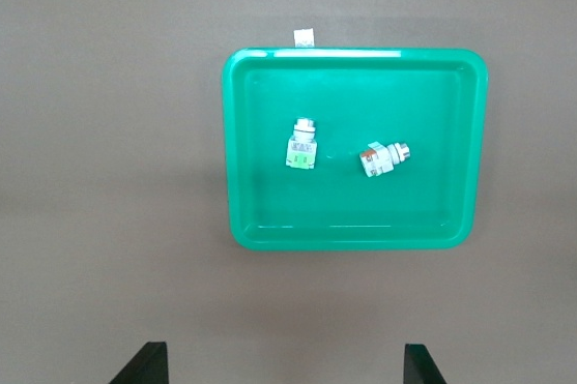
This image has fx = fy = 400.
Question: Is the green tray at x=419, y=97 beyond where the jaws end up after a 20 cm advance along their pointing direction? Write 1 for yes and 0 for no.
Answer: 1

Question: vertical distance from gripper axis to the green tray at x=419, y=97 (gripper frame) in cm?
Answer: 16.6 up

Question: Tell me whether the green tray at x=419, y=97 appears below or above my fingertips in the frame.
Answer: above

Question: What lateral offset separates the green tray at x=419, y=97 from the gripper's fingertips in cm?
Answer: 15.0 to the right

